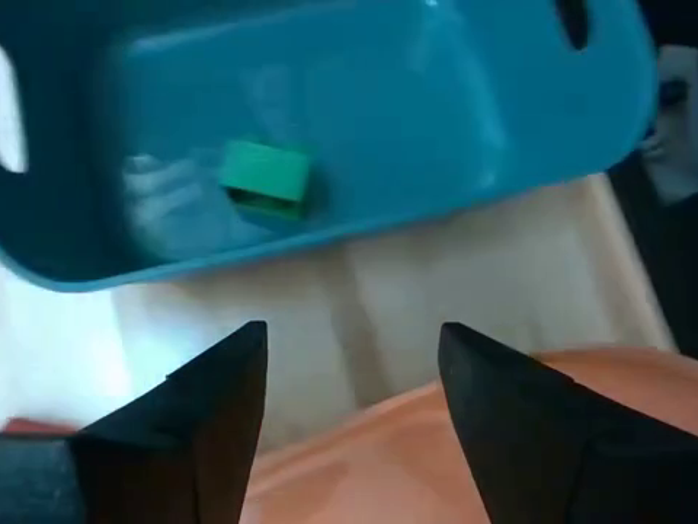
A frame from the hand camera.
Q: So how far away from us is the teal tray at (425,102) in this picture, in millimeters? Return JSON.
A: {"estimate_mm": 228}
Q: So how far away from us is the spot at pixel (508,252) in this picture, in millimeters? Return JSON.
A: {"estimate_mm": 223}
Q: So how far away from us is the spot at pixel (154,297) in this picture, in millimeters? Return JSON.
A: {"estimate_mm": 201}
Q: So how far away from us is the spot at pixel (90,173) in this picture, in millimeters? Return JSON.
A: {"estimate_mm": 195}
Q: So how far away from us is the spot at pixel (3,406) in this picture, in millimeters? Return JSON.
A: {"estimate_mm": 187}
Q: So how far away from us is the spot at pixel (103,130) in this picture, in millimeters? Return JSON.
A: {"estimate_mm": 205}
